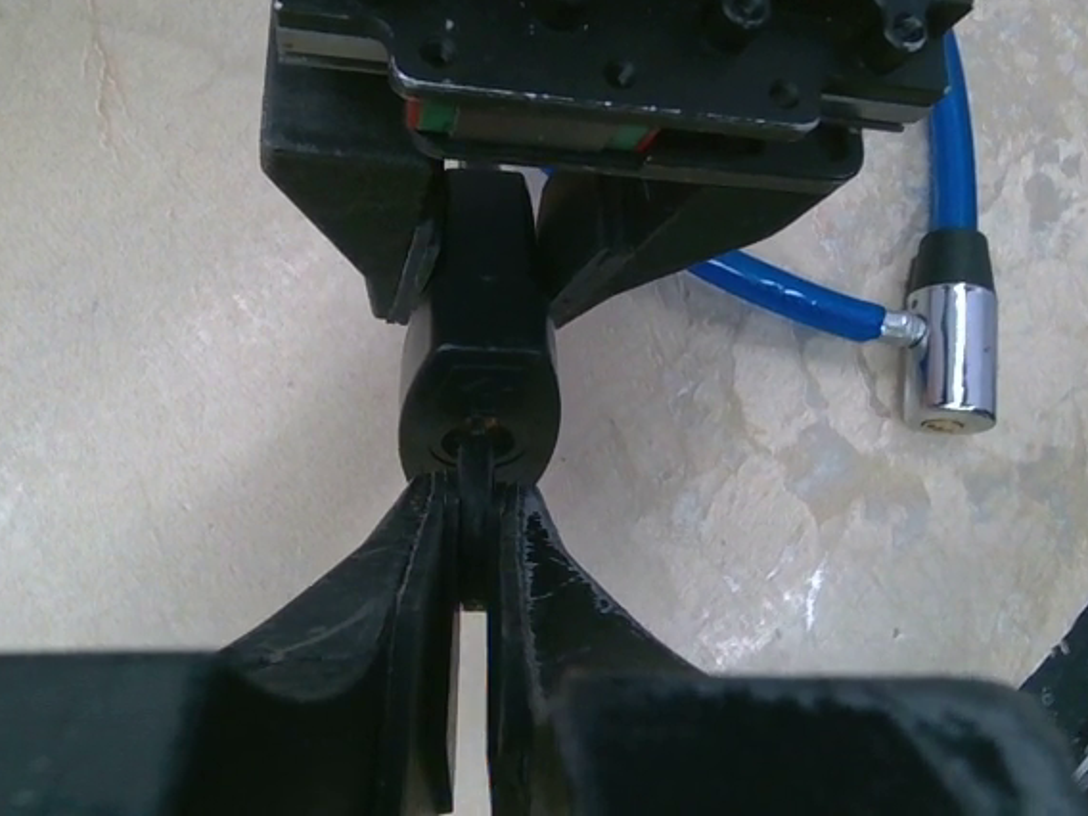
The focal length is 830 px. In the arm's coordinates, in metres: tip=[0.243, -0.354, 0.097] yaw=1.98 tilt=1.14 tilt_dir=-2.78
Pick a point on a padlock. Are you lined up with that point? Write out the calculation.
Padlock: pixel (476, 378)
Where the gripper would land if lowered vertically: (461, 537)
Gap right in the image ≈ -0.001 m
Gap up in the image ≈ 0.019 m
Image right, in the arm's axes = (cos(yaw), sin(yaw)) = (cos(1.98), sin(1.98)) = (-0.398, 0.917)
Image up, in the arm's axes = (-sin(yaw), cos(yaw)) = (-0.917, -0.398)
Move = gap right × image right + gap up × image up = -0.001 × (-0.398, 0.917) + 0.019 × (-0.917, -0.398) = (-0.017, -0.008) m
Goal = tip + move = (0.243, -0.354) + (-0.017, -0.008) = (0.226, -0.362) m
Length of the move = √((-0.017)² + (-0.008)²) = 0.019 m
Lined up (within 0.02 m)? 0.019 < 0.02, so yes
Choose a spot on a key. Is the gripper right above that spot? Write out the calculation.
Key: pixel (476, 481)
Where the gripper would land if lowered vertically: (461, 537)
Gap right in the image ≈ -0.001 m
Gap up in the image ≈ 0.002 m
Image right, in the arm's axes = (cos(yaw), sin(yaw)) = (cos(1.98), sin(1.98)) = (-0.398, 0.917)
Image up, in the arm's axes = (-sin(yaw), cos(yaw)) = (-0.917, -0.398)
Move = gap right × image right + gap up × image up = -0.001 × (-0.398, 0.917) + 0.002 × (-0.917, -0.398) = (-0.001, -0.002) m
Goal = tip + move = (0.243, -0.354) + (-0.001, -0.002) = (0.242, -0.356) m
Length of the move = √((-0.001)² + (-0.002)²) = 0.002 m
Lined up (within 0.02 m)? 0.002 < 0.02, so yes
